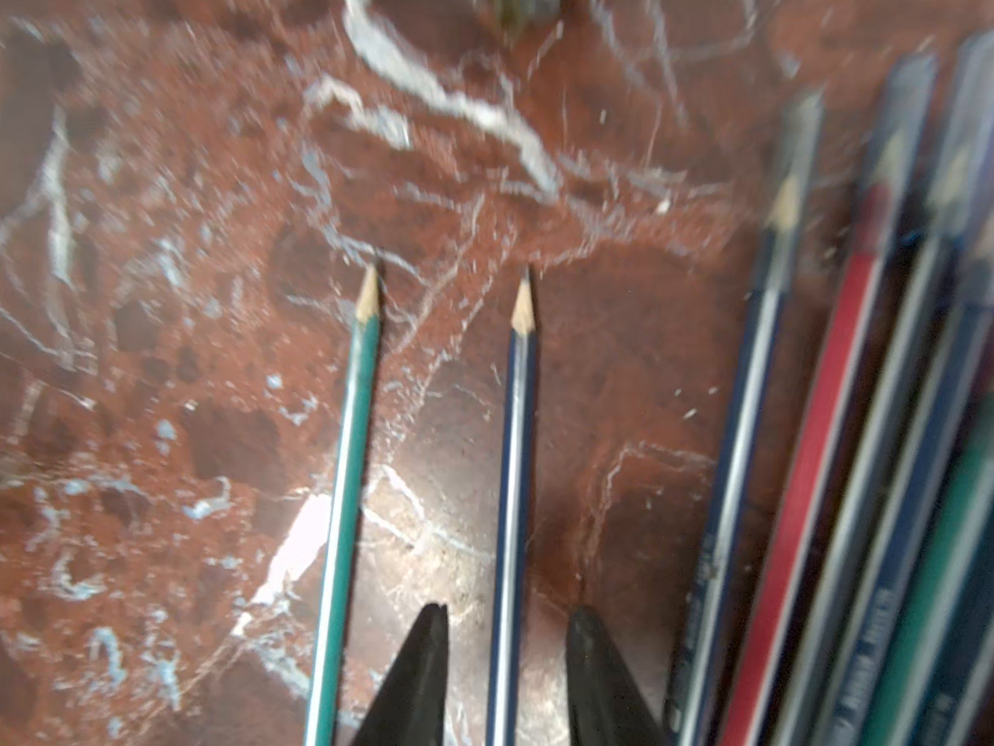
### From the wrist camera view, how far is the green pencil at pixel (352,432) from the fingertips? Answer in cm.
Roughly 6.3 centimeters.

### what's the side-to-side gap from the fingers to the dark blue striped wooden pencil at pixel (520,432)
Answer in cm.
From here, 0.3 centimeters right.

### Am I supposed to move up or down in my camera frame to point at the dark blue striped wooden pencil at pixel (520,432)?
That's a move up.

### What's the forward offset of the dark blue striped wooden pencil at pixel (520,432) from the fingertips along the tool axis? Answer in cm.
4.2 centimeters along the approach axis.

